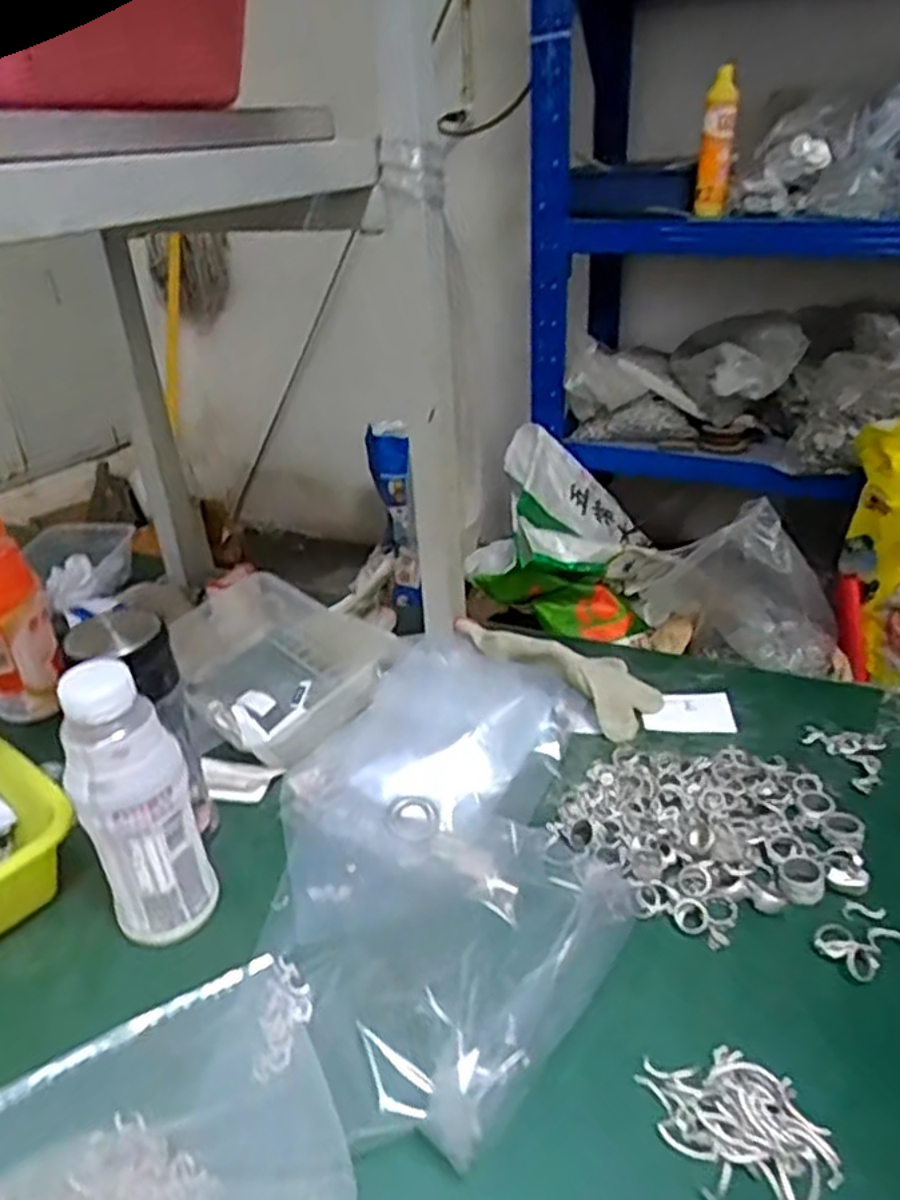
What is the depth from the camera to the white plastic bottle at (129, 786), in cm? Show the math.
Edges: (80, 662), (188, 937)
Real size across the view ≈ 18.4 cm
Size in the image = sqrt((188 - 80)^2 + (937 - 662)^2) = 295 px
Focal length ≈ 830 px
Depth = focal length * real size / size in the image = 830 * 18.4 / 295 = 51.8 cm
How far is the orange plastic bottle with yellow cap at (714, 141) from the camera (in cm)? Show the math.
Edges: (725, 63), (709, 218)
Real size across the view ≈ 31.6 cm
Size in the image = sqrt((725 - 709)^2 + (218 - 63)^2) = 156 px
Depth = focal length * real size / size in the image = 830 * 31.6 / 156 = 168.1 cm
